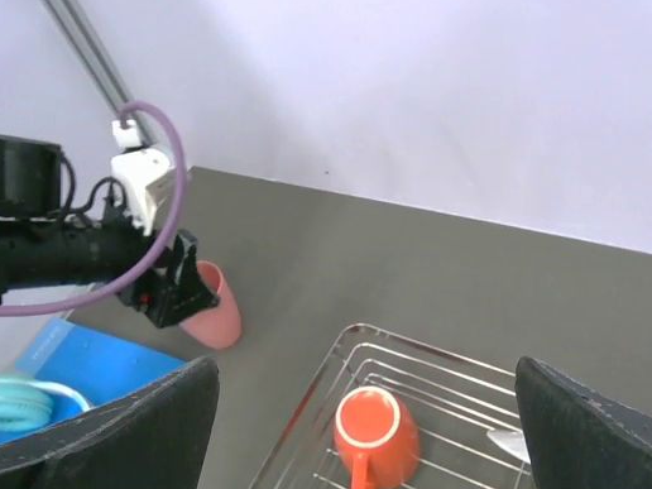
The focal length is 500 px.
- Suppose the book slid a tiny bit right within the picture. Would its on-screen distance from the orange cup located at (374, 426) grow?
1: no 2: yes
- 1
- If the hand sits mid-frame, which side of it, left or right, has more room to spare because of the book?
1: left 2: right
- 2
